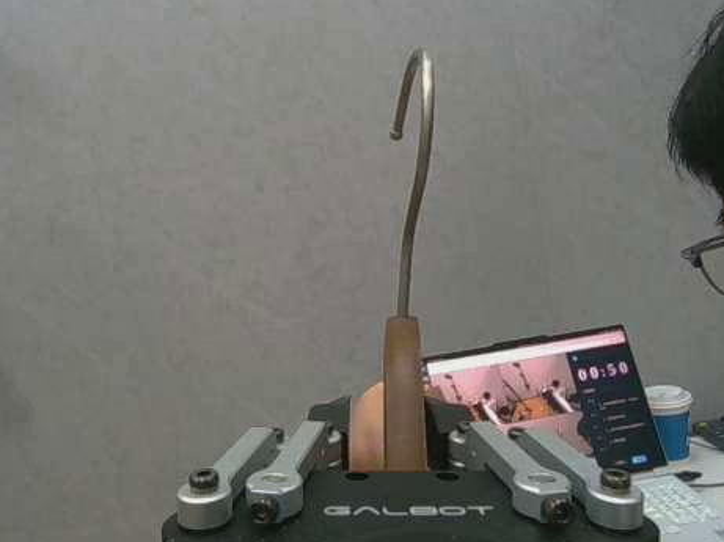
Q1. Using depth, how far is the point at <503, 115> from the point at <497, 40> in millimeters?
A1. 140 mm

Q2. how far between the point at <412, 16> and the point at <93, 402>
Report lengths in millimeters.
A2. 920 mm

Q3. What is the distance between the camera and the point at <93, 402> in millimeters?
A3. 1119 mm

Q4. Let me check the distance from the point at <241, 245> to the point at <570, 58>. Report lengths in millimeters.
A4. 702 mm

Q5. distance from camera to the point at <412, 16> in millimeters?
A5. 1132 mm

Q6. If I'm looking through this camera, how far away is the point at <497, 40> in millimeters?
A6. 1139 mm

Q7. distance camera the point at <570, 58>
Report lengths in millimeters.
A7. 1146 mm

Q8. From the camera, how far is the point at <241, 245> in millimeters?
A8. 1127 mm

